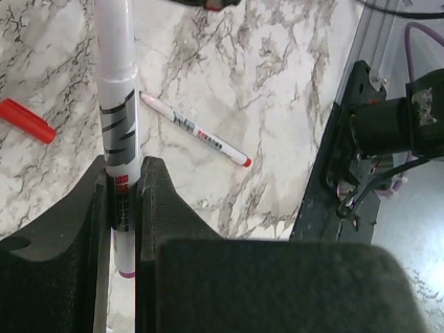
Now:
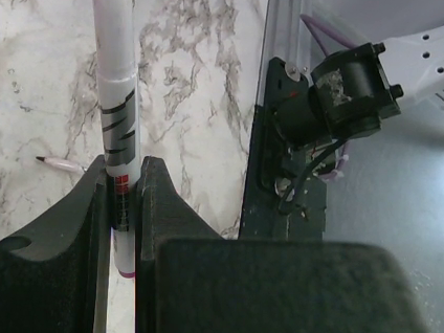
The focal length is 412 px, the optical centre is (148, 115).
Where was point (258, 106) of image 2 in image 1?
[336, 104]
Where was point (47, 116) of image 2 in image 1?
[149, 52]
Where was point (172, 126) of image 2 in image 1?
[257, 98]
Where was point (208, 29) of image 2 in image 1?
[308, 13]
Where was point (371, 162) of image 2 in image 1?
[423, 192]
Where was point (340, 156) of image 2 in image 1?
[398, 177]
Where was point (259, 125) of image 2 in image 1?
[333, 123]
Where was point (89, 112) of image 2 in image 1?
[187, 60]
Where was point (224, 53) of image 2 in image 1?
[317, 41]
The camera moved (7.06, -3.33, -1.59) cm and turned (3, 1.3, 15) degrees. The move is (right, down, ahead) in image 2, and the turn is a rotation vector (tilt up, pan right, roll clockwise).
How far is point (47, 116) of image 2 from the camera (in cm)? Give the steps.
Same point in image 1: (149, 52)
Lens distortion: small
With the camera's turn undone = (149, 52) rotated by (-3, -1.3, -15) degrees = (126, 77)
Disparity in x = 126 - 47 = 79 px
Pixels from centre = 126 - 148 = -22 px
Depth = (focal length * move right - pixels from centre * move ahead) / disparity = (412 * 7.06 - (-22) * (-1.59)) / 79 = (2908.72 - 34.98) / 79 = 2873.74 / 79 = 36.4 cm
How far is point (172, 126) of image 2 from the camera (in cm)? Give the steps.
Same point in image 1: (257, 98)
Lens distortion: small
With the camera's turn undone = (257, 98) rotated by (-3, -1.3, -15) degrees = (242, 93)
Disparity in x = 242 - 172 = 70 px
Pixels from centre = 242 - 148 = 94 px
Depth = (focal length * move right - pixels from centre * move ahead) / disparity = (412 * 7.06 - 94 * (-1.59)) / 70 = (2908.72 - (-149.46)) / 70 = 3058.18 / 70 = 43.7 cm
